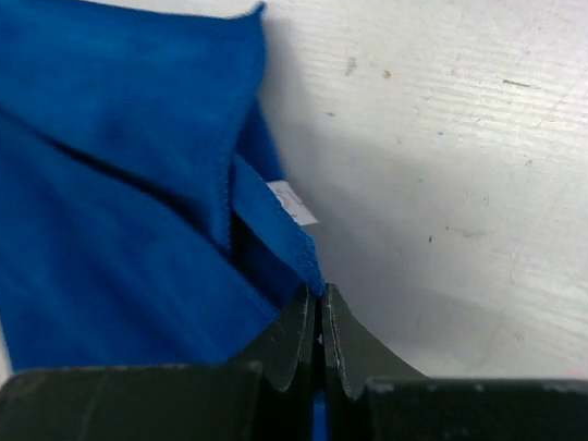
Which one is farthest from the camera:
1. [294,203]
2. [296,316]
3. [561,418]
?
[294,203]

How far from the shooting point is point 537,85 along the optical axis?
0.492 ft

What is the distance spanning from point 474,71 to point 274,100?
0.081 m

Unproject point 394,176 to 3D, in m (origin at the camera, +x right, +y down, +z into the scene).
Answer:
(0.041, -0.018, 0.173)

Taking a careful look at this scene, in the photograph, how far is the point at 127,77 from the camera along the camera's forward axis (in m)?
0.203

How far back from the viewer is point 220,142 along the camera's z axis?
182 millimetres

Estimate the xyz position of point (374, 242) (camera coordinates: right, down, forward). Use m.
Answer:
(0.034, 0.009, 0.180)

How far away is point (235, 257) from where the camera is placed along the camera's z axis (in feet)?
0.628

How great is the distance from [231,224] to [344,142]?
0.196 ft

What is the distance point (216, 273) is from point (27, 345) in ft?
0.476

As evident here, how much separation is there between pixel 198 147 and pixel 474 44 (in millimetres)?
116

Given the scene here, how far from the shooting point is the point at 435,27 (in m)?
0.160

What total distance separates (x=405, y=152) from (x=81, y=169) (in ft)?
0.526

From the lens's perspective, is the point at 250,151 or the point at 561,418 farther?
the point at 250,151

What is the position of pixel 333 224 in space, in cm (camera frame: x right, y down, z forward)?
(1.7, 0.2, 18.6)

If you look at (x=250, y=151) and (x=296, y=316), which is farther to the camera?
(x=250, y=151)

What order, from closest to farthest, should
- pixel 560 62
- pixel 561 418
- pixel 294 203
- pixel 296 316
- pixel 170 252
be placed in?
pixel 561 418, pixel 296 316, pixel 560 62, pixel 294 203, pixel 170 252

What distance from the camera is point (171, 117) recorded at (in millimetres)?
193

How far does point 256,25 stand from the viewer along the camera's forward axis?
18.0 centimetres

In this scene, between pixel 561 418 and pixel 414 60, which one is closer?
pixel 561 418

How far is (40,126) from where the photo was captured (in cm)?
22.6

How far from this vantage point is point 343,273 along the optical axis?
188 mm

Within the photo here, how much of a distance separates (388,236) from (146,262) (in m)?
0.120
